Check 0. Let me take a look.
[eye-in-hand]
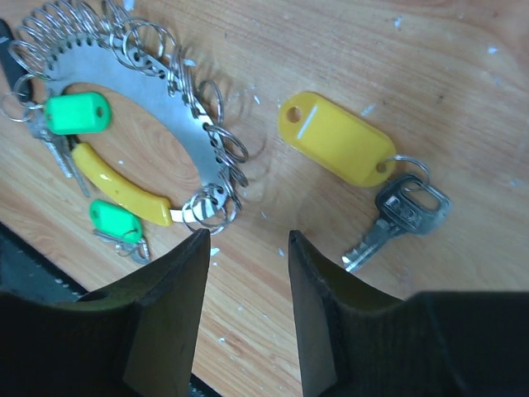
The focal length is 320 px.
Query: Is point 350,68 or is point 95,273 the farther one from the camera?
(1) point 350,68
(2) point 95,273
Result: 2
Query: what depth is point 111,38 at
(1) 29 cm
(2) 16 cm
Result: 2
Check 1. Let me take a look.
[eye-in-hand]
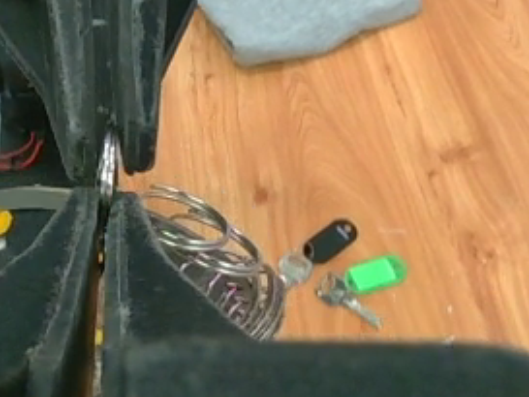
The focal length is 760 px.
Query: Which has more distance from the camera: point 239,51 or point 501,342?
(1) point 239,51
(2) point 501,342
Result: 1
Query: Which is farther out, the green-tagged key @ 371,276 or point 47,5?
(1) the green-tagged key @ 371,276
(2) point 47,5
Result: 1
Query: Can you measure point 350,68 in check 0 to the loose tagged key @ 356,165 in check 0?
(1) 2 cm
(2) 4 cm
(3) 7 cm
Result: 2
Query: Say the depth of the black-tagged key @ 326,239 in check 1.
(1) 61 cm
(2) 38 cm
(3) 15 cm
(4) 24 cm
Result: 1
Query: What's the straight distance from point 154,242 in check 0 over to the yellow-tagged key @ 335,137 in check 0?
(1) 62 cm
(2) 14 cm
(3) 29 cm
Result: 2
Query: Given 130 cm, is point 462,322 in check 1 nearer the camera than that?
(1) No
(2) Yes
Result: 2
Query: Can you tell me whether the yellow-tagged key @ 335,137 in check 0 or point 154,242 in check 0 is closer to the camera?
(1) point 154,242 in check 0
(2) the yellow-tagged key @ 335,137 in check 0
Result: 2
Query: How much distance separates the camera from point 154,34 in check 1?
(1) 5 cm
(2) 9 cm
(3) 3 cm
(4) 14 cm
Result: 4
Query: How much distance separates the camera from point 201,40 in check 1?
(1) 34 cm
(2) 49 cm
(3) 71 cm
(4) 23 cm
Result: 3
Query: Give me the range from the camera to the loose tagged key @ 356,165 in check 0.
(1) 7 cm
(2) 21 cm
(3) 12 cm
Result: 3
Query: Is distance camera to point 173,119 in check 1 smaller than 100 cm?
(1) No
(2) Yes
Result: 2
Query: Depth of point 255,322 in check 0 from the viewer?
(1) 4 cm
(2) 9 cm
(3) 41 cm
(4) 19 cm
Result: 4
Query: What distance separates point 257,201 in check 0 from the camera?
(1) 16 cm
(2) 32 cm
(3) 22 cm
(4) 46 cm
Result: 1
